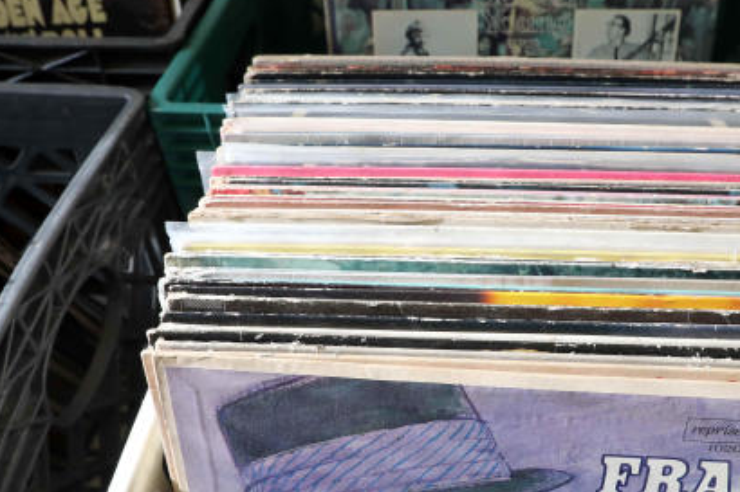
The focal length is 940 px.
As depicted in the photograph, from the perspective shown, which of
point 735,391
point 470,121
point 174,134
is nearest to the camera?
point 735,391

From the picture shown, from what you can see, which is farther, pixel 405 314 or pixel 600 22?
pixel 600 22

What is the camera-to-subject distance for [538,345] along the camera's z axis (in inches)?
17.6

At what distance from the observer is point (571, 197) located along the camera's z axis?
51 centimetres

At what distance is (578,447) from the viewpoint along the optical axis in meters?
0.46

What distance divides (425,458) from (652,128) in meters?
0.24

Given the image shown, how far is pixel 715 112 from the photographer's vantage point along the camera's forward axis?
57cm

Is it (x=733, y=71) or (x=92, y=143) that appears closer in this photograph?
(x=733, y=71)

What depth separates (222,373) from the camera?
45cm

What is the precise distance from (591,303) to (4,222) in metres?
0.55

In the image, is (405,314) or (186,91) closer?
(405,314)

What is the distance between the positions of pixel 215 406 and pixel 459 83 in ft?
0.92

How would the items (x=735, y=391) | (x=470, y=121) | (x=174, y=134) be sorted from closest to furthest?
(x=735, y=391)
(x=470, y=121)
(x=174, y=134)

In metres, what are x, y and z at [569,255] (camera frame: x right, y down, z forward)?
(0.10, 0.01, 0.48)

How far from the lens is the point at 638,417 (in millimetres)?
435

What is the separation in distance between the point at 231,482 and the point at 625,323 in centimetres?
23

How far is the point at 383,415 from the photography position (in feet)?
1.50

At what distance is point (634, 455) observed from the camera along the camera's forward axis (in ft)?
1.49

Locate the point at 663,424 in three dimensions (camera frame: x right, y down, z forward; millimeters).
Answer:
(141, 86, 435)

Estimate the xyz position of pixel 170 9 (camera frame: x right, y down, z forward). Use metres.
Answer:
(-0.16, -0.19, 0.80)

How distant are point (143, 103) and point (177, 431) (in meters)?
0.28

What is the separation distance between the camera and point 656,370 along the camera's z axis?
0.43m

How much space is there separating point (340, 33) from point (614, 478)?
18.1 inches
